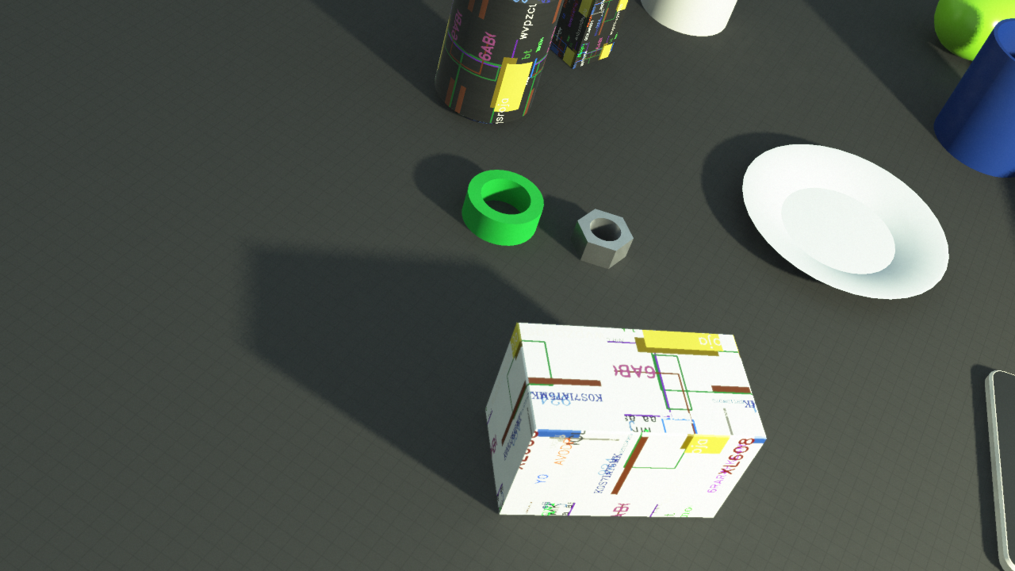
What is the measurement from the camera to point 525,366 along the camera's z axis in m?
0.56

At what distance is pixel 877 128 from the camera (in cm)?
90.5

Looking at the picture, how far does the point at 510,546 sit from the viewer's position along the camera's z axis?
0.58 meters

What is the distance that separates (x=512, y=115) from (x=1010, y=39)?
40.6 centimetres

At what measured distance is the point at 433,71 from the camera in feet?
2.70

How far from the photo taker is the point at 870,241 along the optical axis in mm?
801

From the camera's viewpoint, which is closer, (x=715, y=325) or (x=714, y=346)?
(x=714, y=346)

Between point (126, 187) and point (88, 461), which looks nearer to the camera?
point (88, 461)

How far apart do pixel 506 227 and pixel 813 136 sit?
29.8cm

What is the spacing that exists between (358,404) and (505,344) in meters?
0.10

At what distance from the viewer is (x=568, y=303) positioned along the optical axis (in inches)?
27.56

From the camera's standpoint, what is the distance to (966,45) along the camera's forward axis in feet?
3.21

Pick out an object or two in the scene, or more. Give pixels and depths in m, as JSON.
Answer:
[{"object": "box", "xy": [619, 422], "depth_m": 0.549}]

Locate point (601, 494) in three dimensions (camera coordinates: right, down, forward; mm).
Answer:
(47, 105, 585)

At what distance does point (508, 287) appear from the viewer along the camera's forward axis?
697 millimetres

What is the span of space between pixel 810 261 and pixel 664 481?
243 mm

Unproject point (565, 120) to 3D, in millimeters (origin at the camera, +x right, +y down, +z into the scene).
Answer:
(41, -117, 821)

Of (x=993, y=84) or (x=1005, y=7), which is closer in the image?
(x=993, y=84)
